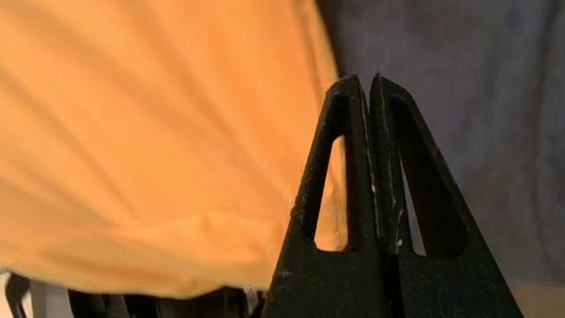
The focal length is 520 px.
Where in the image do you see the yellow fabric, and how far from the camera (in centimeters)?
(41, 59), 20.8 centimeters

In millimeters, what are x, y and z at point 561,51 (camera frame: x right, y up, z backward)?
(91, 35, -162)

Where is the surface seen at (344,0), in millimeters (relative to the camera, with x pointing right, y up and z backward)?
(21, 55, -175)

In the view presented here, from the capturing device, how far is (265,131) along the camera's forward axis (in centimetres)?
19.4

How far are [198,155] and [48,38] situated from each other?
2.83 inches

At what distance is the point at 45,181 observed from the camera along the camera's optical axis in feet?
0.776

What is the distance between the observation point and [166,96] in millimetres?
202

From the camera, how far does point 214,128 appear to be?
0.203 m

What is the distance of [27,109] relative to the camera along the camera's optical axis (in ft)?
0.725

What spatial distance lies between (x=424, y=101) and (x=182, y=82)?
88mm

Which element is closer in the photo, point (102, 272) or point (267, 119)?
point (267, 119)

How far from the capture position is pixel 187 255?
0.772 ft

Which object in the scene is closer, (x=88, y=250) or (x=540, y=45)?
(x=540, y=45)

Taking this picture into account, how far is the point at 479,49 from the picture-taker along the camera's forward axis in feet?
0.551

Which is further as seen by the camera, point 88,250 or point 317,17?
point 88,250

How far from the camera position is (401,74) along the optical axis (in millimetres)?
180

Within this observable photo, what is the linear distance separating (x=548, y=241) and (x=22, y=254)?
0.240 m

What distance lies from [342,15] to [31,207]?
168 mm
